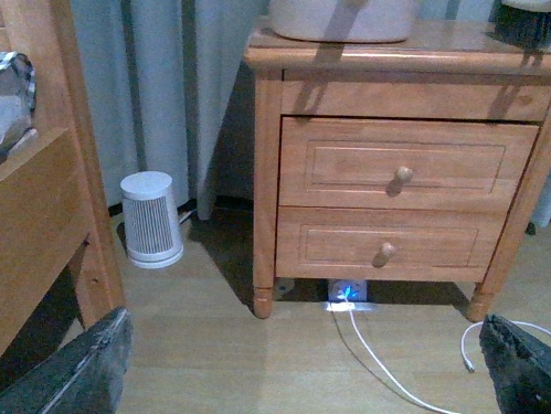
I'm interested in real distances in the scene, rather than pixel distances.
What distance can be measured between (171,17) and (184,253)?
0.519m

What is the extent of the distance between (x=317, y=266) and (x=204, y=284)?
280 millimetres

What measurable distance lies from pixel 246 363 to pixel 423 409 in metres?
0.304

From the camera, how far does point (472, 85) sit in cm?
65.3

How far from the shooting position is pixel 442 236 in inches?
30.50

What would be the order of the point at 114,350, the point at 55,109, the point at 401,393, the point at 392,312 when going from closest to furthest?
the point at 114,350, the point at 55,109, the point at 401,393, the point at 392,312

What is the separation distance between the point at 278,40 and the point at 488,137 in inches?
13.92

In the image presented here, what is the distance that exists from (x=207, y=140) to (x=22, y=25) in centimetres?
49.8

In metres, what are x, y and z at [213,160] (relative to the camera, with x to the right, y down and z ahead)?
(-0.144, -0.106, 1.030)

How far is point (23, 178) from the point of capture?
18.76 inches

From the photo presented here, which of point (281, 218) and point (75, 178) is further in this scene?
point (281, 218)

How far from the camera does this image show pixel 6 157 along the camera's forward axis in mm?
483

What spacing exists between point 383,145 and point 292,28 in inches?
8.73

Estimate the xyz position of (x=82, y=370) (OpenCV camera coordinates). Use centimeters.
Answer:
(-3.4, 2.9, 7.6)

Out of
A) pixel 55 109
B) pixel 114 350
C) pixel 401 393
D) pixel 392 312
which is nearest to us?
pixel 114 350

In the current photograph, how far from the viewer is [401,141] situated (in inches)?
27.31

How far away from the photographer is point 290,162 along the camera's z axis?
713mm

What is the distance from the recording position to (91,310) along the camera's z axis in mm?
702

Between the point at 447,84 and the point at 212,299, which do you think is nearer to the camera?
the point at 447,84

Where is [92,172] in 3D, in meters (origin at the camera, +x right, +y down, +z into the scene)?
(-0.265, -0.049, 0.634)

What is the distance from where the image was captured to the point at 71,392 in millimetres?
72

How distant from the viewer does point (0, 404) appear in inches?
2.57

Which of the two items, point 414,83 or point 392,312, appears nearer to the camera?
point 414,83
